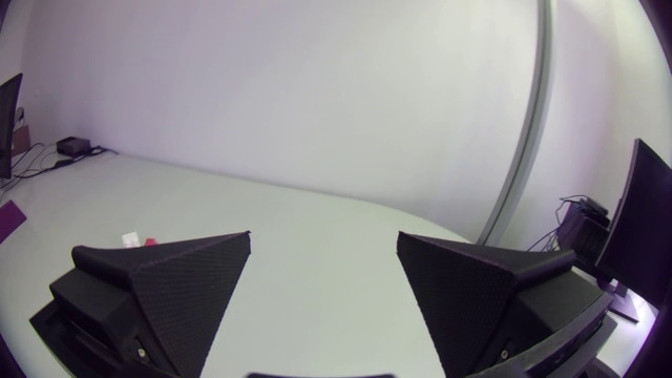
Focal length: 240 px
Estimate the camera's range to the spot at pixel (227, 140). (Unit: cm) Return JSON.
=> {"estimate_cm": 73.3}
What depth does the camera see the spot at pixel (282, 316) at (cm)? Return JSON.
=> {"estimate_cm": 32.8}
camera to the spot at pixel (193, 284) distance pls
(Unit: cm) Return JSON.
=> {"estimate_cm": 6.4}
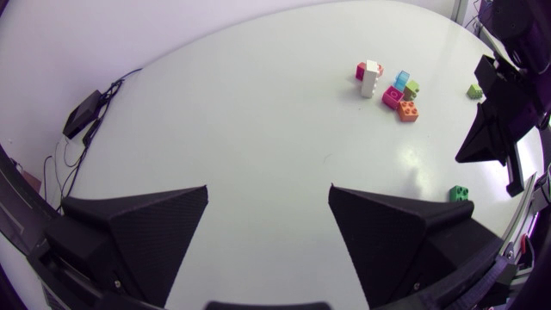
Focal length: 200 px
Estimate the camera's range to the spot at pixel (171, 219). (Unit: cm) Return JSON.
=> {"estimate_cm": 7.2}
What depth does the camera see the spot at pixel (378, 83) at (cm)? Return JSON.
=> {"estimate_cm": 33.2}
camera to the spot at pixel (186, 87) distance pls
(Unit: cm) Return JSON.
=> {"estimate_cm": 44.4}
